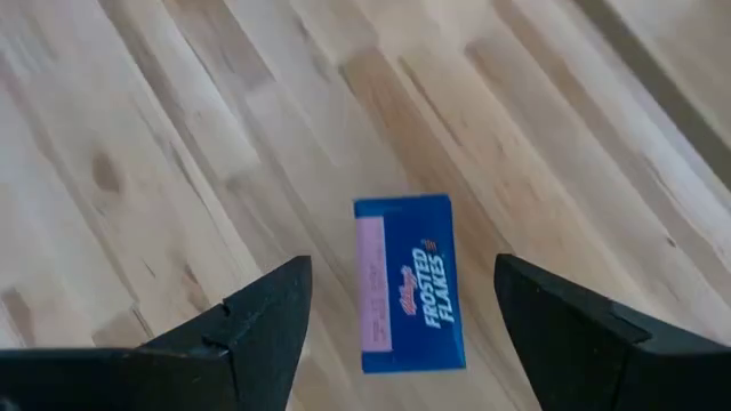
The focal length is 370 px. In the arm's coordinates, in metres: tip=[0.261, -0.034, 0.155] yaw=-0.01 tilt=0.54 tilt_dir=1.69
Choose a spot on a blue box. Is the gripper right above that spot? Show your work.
Blue box: at (403, 282)
Going straight down, the gripper lands at: (406, 270)
Gap right in the image: about -0.001 m
Gap up in the image: about -0.005 m
Image right, in the arm's axes = (cos(yaw), sin(yaw)) = (cos(-0.01), sin(-0.01)) = (1.000, -0.010)
Image up, in the arm's axes = (-sin(yaw), cos(yaw)) = (0.010, 1.000)
Move = gap right * image right + gap up * image up = -0.001 * (1.000, -0.010) + (-0.005) * (0.010, 1.000) = (-0.001, -0.005) m
Goal = tip + move = (0.261, -0.034) + (-0.001, -0.005) = (0.260, -0.039) m
Distance to move = sqrt((-0.001)^2 + (-0.005)^2) = 0.005 m
Lined up (within 0.02 m)? 0.005 < 0.02, so yes
